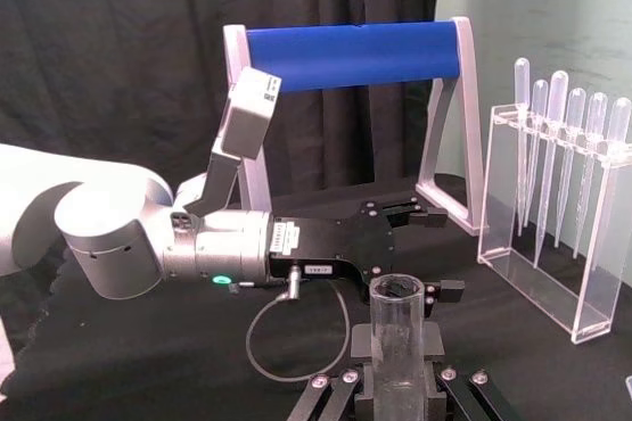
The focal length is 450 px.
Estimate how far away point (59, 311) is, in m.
0.478
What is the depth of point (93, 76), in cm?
111.8
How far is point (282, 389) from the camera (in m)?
0.378
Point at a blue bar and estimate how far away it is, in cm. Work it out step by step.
Position in the image: (330, 56)
Endpoints: (352, 25), (355, 85)
Apparent size = √((355 − 352)² + (85 − 25)²) = 60 px
Actual size ≈ 7.0 cm
Depth = focal length × actual size / apparent size = 450 × 7.0 / 60 = 52.5 cm
